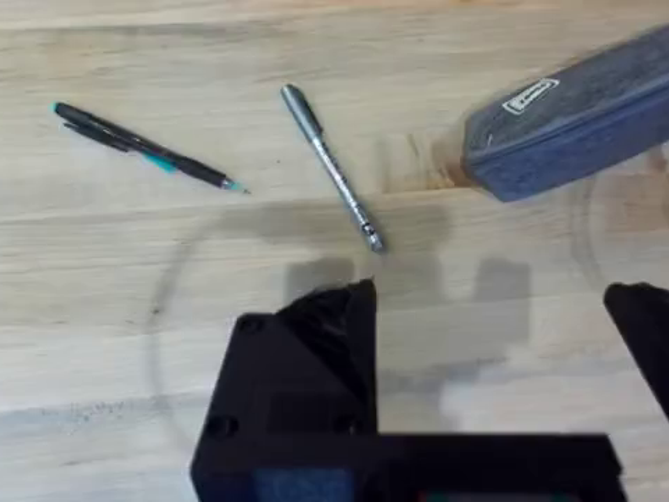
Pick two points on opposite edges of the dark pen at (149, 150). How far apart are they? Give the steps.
True span ≈ 14.7 cm
Edge pixels: (52, 110), (247, 191)
Apparent span = √((247 − 52)² + (191 − 110)²) = 211 px
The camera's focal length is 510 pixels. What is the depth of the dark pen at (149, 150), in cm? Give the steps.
Distance from the camera = focal length × true span ÷ apparent span = 510 × 14.7 ÷ 211 = 35.5 cm
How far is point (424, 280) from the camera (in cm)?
40.0
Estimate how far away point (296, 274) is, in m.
0.390
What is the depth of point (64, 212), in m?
0.373
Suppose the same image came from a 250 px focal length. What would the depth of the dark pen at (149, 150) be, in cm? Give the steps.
Distance from the camera = focal length × true span ÷ apparent span = 250 × 14.7 ÷ 211 = 17.4 cm
